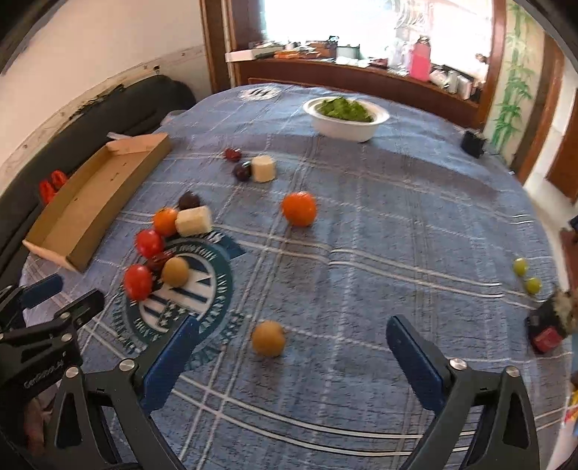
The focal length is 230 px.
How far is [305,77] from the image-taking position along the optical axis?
31.73 inches

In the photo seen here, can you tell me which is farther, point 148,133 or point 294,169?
point 148,133

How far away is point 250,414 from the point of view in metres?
0.124

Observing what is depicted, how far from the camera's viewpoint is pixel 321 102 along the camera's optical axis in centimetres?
39.5

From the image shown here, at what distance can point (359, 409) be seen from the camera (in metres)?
0.123

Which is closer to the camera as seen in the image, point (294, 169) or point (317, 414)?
point (317, 414)

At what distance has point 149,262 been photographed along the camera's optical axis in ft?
0.655

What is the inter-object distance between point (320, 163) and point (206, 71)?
1607 millimetres

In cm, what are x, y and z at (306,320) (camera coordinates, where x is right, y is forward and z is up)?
(1.4, 17.6, -6.9)

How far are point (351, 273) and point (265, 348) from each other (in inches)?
4.02

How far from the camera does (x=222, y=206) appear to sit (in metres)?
0.272

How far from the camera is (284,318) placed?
17.8 centimetres

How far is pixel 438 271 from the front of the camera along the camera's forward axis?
198 millimetres

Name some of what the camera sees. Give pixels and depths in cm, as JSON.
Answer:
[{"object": "lone brown fruit", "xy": [268, 338], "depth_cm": 14.9}]

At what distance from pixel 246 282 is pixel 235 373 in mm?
82

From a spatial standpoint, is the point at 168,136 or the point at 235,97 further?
the point at 235,97

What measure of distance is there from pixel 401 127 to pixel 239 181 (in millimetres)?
394

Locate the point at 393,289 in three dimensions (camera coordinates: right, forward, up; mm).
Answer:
(95, 189, -48)
